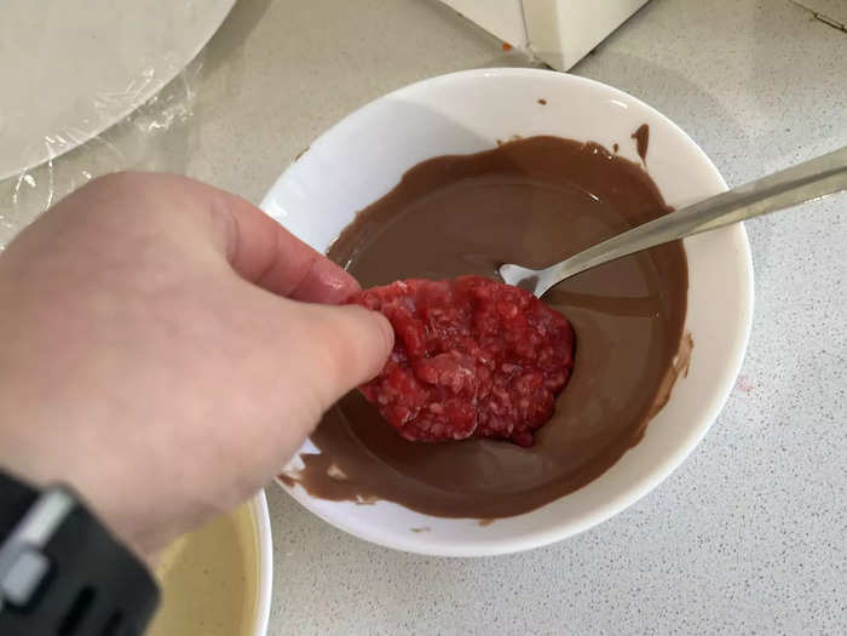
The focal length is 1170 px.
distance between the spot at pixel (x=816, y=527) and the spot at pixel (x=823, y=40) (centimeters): 16
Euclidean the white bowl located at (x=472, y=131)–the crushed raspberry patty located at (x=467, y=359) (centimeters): 7
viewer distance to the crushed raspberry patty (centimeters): 33
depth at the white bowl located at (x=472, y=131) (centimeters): 36
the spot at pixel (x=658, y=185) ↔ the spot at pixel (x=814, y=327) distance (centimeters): 6
